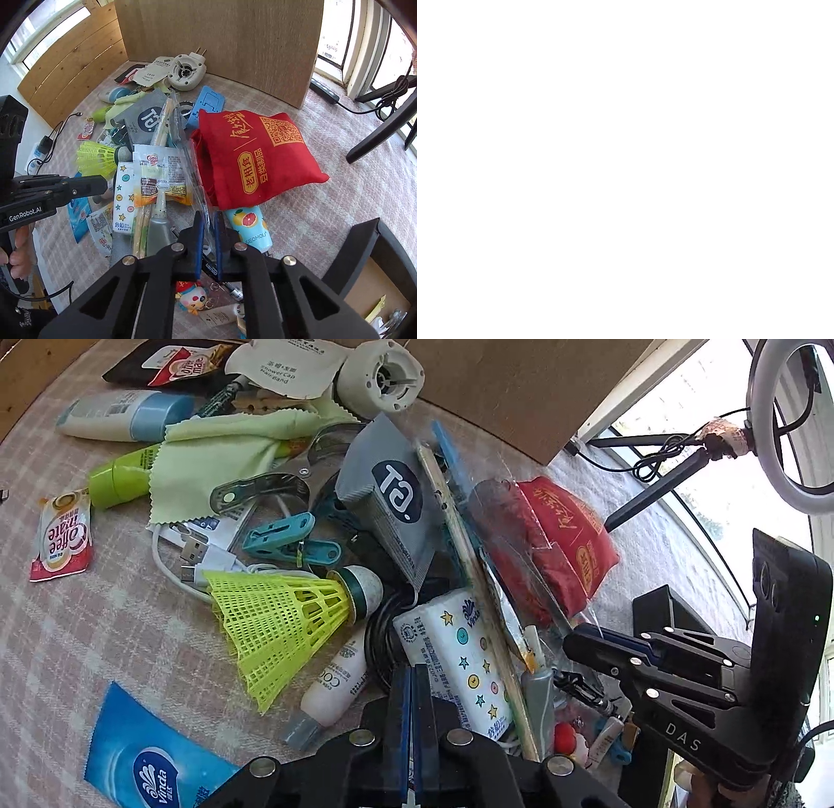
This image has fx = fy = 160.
Work out how far the grapefruit-print bottle seen at (x=250, y=227) is from the camera's viewpoint. Measure in millimetres. No need to be exact.
126
Which of the red cloth pouch seen at (x=260, y=156) and the surface at (x=114, y=157) is the camera farther from?
surface at (x=114, y=157)
Would you say the surface at (x=308, y=58) is behind the surface at (x=221, y=271), depth-wise, from the camera's view? (Y/N)
Y
Work out whether the surface at (x=251, y=295) or the surface at (x=215, y=62) is the more distant one.
surface at (x=215, y=62)
How much more depth does the surface at (x=175, y=50) have than the surface at (x=308, y=74), in millimetres? No need to be exact.
115
How far are the red cloth pouch seen at (x=260, y=156) and the grapefruit-print bottle seen at (x=250, y=227) from each other, in millimetres? No need to be exact.
59
Calculate the distance from the surface at (x=175, y=50) to the surface at (x=114, y=157). Measure in millimetres. No need to be exact.
249
